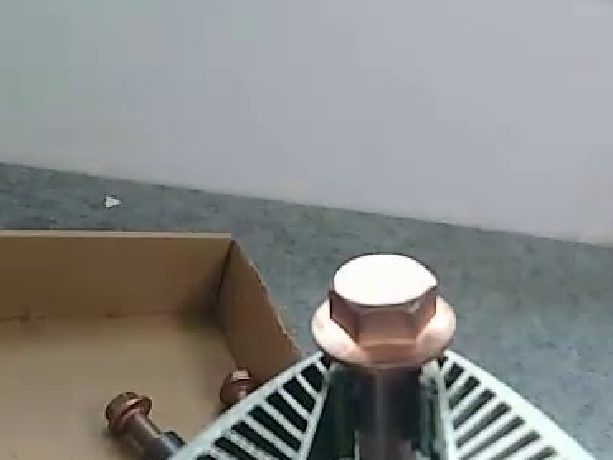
Could you figure out which of the copper bolt at (384, 316) and the surface at (185, 321) is farther away?
the surface at (185, 321)

Which has the larger depth value, the surface at (362, 187) or the surface at (230, 426)?
the surface at (362, 187)

Could you estimate how far the surface at (493, 53) is from the camera? Round it.
51 cm

Is the surface at (329, 416) located more distant from the camera compared to the surface at (240, 348)? Reply YES or NO.
NO

